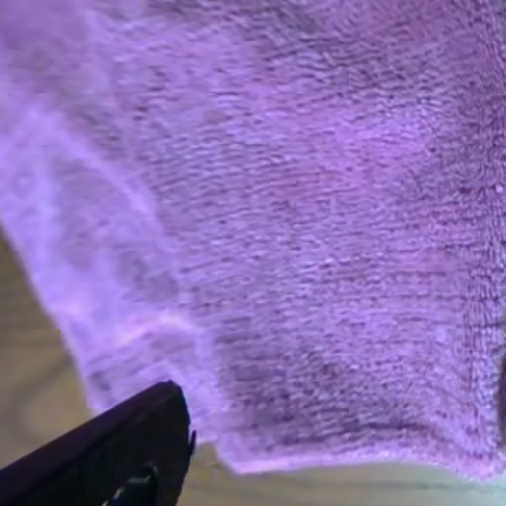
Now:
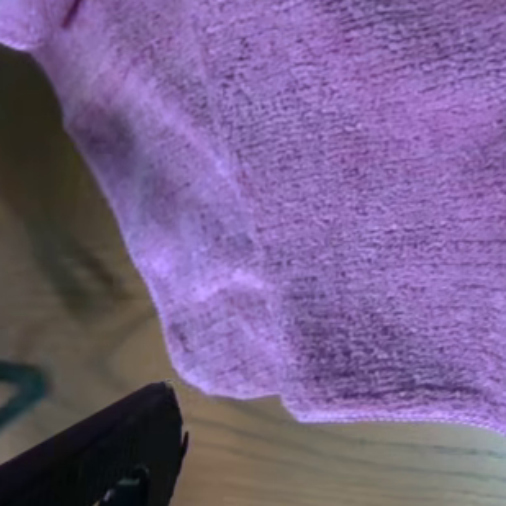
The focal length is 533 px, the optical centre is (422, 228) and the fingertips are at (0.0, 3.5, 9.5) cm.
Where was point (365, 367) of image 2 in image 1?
[306, 410]
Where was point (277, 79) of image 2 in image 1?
[197, 110]
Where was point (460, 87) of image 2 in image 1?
[391, 116]
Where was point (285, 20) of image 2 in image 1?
[202, 48]
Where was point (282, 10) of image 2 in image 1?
[198, 38]
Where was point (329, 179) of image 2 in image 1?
[259, 213]
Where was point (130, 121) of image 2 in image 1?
[34, 155]
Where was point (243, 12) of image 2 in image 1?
[154, 40]
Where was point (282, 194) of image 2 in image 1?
[208, 231]
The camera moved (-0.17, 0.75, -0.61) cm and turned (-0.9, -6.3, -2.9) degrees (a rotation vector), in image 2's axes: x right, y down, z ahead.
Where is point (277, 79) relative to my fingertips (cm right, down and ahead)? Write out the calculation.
Same point in image 1: (197, 110)
Lens distortion: small
Corrected for the turn = (197, 110) rotated by (0.9, 6.3, 2.9) degrees = (269, 96)
Shift in y = 96 - 79 = 17 px
Pixels from centre = 96 - 228 = -132 px
Depth = (focal length * move down - pixels from centre * move ahead) / shift = (533 * 0.75 - (-132) * (-0.61)) / 17 = (399.75 - 80.52) / 17 = 319.23 / 17 = 18.8 cm
Right of the camera = (x - centre x) * depth / focal length = (277 - 422) * 18.8 / 533 = -5.1 cm
Down from the camera = (y - centre y) * depth / focal length = (79 - 228) * 18.8 / 533 = -5.3 cm
Offset = (right, down, depth) - fingertips = (-5.1, -5.3, 18.8) - (0.0, 3.5, 9.5) = (-5.1, -8.8, 9.3) cm
Between the fingers? no
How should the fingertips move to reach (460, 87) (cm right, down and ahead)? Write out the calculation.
Same point in image 1: (391, 116)
Lens distortion: small
Corrected for the turn = (391, 116) rotated by (0.9, 6.3, 2.9) degrees = (456, 107)
Shift in y = 107 - 87 = 20 px
Pixels from centre = 107 - 228 = -121 px
Depth = (focal length * move down - pixels from centre * move ahead) / shift = (533 * 0.75 - (-121) * (-0.61)) / 20 = (399.75 - 73.81) / 20 = 325.94 / 20 = 16.3 cm
Right of the camera = (x - centre x) * depth / focal length = (460 - 422) * 16.3 / 533 = 1.2 cm
Down from the camera = (y - centre y) * depth / focal length = (87 - 228) * 16.3 / 533 = -4.3 cm
Offset = (right, down, depth) - fingertips = (1.2, -4.3, 16.3) - (0.0, 3.5, 9.5) = (1.2, -7.8, 6.8) cm
Between the fingers? no
